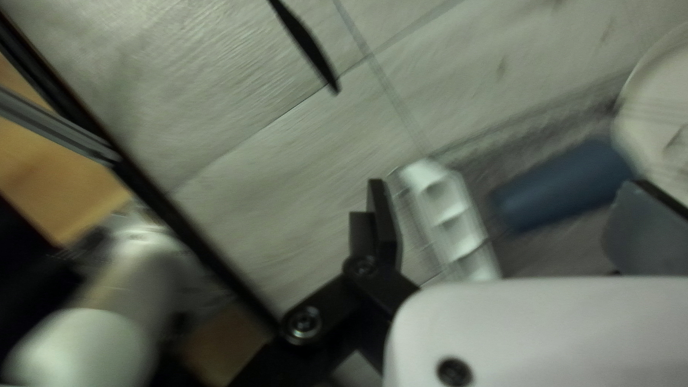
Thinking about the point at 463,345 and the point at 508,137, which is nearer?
the point at 463,345

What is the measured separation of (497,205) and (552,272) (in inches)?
7.82

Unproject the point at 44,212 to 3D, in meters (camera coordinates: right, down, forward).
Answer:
(-0.364, 0.027, 0.477)

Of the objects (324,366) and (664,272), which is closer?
(324,366)

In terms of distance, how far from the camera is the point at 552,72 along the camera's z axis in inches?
19.08

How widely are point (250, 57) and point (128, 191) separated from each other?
0.222 meters

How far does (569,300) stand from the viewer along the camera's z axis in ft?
0.253

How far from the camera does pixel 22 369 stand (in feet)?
0.955

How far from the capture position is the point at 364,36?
451 mm

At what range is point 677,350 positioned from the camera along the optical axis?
6.8 centimetres

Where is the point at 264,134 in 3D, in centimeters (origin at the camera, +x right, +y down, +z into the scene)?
(-9.1, -6.9, 47.3)

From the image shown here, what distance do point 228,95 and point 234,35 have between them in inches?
2.64

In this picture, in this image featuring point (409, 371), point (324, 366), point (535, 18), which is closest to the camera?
point (409, 371)

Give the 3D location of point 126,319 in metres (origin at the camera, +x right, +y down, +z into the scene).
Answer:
(-0.203, 0.123, 0.369)

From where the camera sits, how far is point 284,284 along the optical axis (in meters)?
0.537

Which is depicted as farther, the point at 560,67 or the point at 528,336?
the point at 560,67

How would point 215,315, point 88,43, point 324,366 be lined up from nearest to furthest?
point 324,366 < point 88,43 < point 215,315

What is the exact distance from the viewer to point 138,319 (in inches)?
15.25

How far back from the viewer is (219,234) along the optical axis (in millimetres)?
506

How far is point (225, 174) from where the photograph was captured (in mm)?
483

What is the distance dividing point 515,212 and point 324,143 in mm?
240

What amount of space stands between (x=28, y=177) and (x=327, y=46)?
39.2 cm

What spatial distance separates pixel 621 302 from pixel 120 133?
0.501m
